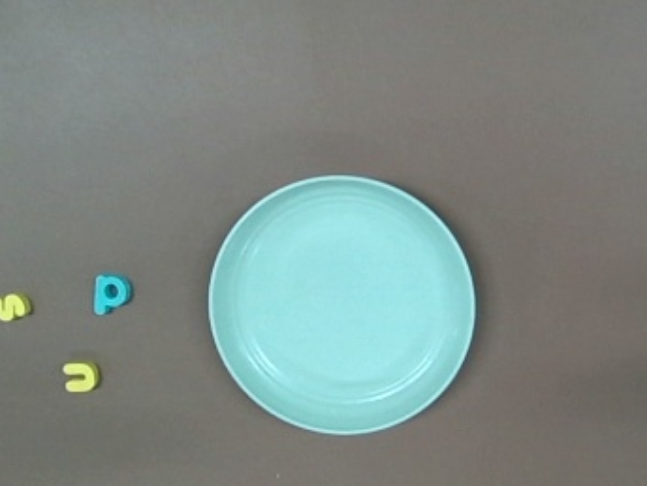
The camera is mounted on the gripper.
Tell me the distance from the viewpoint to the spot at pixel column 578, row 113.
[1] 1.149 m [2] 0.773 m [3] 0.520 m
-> [3]
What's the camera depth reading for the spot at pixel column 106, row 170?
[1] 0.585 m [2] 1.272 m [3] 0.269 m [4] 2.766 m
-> [1]
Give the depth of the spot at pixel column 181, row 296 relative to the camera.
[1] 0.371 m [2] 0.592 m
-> [2]
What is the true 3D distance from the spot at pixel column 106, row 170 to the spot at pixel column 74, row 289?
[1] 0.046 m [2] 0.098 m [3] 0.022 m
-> [2]
